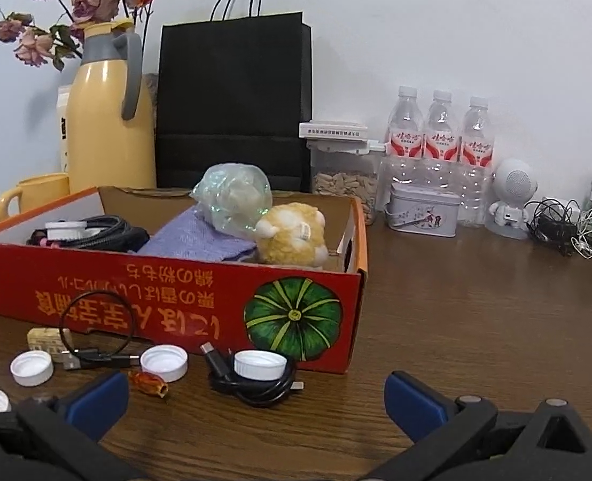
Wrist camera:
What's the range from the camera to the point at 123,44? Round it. About 49 cm.
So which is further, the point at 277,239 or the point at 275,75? The point at 275,75.
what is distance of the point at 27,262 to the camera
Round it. About 25 cm.
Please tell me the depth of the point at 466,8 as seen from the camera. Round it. About 58 cm.
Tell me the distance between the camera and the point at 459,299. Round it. About 37 cm.
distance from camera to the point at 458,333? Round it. About 30 cm.
